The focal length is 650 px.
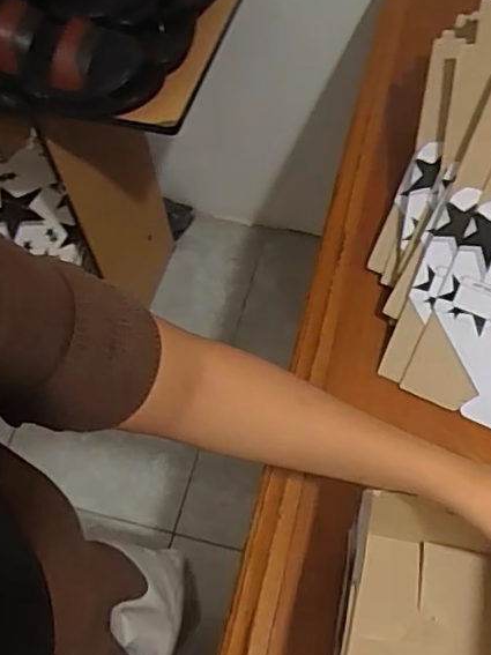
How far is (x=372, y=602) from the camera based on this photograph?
1.751 feet

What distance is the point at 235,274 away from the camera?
163.9 cm

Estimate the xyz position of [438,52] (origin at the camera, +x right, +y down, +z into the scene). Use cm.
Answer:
(21.1, -30.0, 69.5)

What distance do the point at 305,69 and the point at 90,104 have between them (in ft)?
2.142

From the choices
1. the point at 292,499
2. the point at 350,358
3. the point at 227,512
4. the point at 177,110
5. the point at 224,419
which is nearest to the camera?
the point at 224,419

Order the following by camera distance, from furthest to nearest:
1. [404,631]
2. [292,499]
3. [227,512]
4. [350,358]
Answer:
[227,512] > [350,358] > [292,499] > [404,631]

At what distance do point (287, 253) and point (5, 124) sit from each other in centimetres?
79.8

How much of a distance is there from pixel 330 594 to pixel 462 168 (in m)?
0.411

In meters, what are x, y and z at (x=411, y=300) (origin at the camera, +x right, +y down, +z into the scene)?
(0.165, -0.027, 0.636)

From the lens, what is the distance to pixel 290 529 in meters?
0.573

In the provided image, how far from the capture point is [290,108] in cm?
142.8

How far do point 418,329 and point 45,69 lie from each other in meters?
0.573

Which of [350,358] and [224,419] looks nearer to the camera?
[224,419]

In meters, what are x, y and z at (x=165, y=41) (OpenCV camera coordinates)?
(-0.109, -0.393, 0.884)

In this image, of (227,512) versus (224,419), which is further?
(227,512)

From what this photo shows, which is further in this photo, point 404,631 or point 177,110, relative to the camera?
point 177,110

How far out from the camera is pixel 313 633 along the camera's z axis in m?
0.513

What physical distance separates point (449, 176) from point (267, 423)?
365 mm

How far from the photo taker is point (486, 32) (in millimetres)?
671

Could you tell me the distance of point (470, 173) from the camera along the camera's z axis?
24.79 inches

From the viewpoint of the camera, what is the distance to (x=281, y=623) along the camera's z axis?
52.7 centimetres

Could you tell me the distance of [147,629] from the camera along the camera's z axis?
612 millimetres

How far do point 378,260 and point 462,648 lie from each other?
14.65 inches
